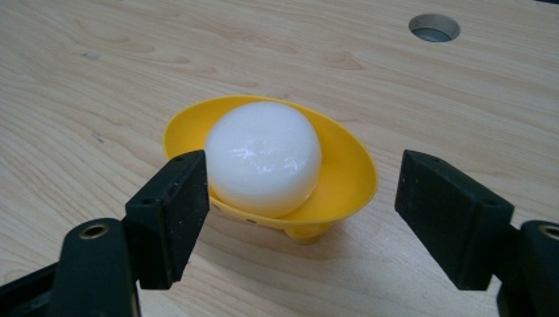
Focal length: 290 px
Input: Where the yellow bowl seen at (344, 192) currently is, that's where the white ball seen at (263, 145) should go; what's the move in the camera's left/right, up/down and forward/back directions? I need it in centimeters.
Output: Right 4.6 cm, down 2.6 cm and forward 1.3 cm.
Input: Is the white ball narrow enough to grasp if the fingers open to 3 cm? (yes/no)
Output: No.
